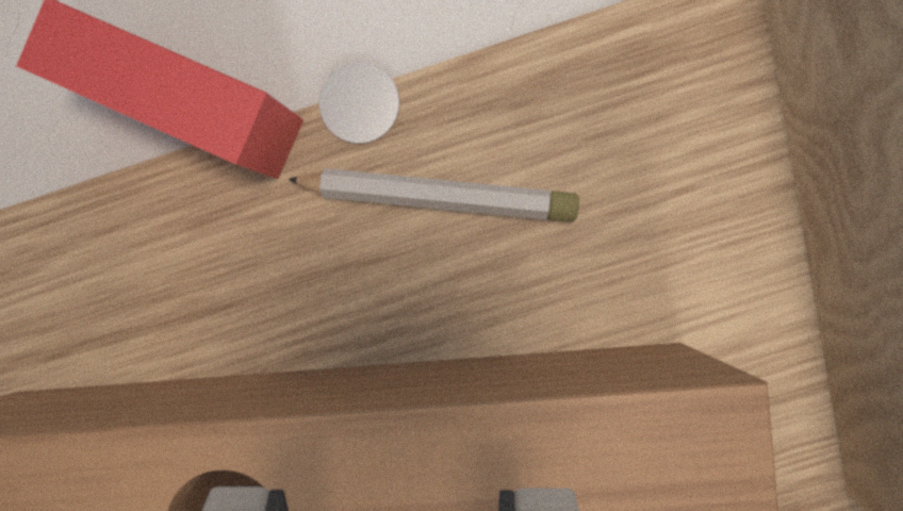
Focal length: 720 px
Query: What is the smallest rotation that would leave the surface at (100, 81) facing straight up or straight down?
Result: approximately 0°
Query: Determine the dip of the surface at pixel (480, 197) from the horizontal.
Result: approximately 0°
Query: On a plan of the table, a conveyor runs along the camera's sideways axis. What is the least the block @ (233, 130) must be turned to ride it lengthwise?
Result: approximately 24°
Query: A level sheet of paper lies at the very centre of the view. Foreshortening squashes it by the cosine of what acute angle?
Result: approximately 3°
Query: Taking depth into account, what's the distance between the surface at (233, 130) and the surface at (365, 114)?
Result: approximately 4.8 centimeters
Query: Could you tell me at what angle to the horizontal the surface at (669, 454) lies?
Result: approximately 0°
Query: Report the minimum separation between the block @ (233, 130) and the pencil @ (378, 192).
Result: approximately 0.4 centimeters
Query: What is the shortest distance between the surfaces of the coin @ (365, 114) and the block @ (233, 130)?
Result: approximately 0.6 centimeters
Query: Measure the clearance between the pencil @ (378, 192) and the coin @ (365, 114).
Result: approximately 0.9 centimeters
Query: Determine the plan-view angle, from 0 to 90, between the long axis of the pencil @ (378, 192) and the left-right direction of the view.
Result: approximately 6°
